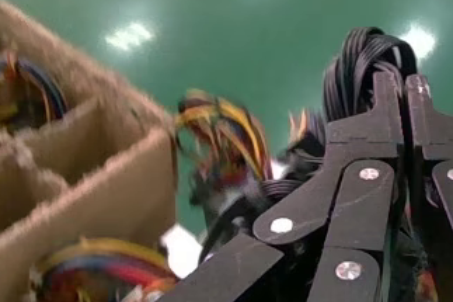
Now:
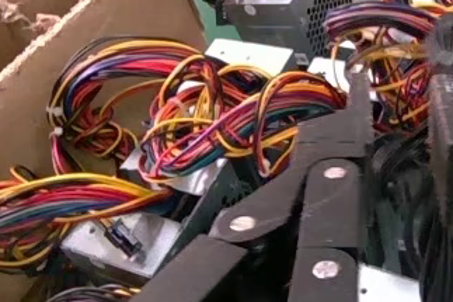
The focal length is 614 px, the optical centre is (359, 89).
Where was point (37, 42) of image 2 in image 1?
[42, 209]
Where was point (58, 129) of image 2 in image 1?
[32, 297]
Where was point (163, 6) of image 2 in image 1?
[152, 185]
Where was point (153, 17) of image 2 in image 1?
[141, 194]
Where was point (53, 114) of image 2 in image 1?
[33, 280]
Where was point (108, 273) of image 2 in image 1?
out of view
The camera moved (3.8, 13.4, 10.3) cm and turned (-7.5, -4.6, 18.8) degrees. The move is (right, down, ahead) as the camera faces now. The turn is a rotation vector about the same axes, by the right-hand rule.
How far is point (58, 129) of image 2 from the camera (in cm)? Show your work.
Match in image 1: (32, 297)
Lens distortion: small
With the camera's turn undone = (32, 297) rotated by (7.5, 4.6, -18.8) degrees = (169, 285)
Shift in y = 285 - 129 = 156 px
Pixels from centre = 285 - 89 = 196 px
Depth = (focal length * move down - pixels from centre * move ahead) / shift = (614 * 13.4 - 196 * 10.3) / 156 = (8227.6 - 2018.8) / 156 = 6208.8 / 156 = 39.8 cm
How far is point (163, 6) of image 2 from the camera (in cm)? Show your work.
Match in image 1: (152, 185)
Lens distortion: small
With the camera's turn undone = (152, 185) rotated by (7.5, 4.6, -18.8) degrees = (235, 155)
Shift in y = 155 - 6 = 149 px
Pixels from centre = 155 - 89 = 66 px
Depth = (focal length * move down - pixels from centre * move ahead) / shift = (614 * 13.4 - 66 * 10.3) / 149 = (8227.6 - 679.8) / 149 = 7547.8 / 149 = 50.7 cm
